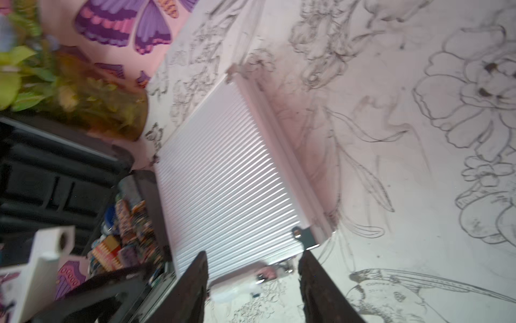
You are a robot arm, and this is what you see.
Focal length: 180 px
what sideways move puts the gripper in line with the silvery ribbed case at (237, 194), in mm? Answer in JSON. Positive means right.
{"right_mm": -19}
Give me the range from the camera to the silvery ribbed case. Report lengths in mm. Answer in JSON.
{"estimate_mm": 197}
